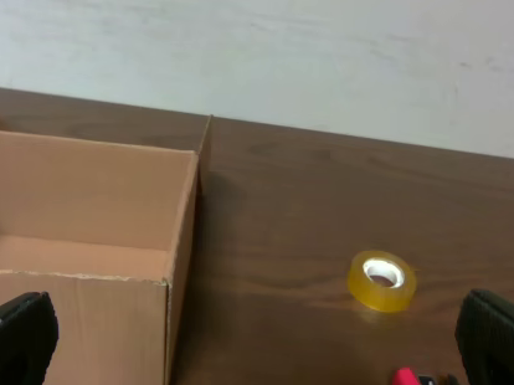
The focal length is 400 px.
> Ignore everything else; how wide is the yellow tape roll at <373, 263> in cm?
5.3 cm
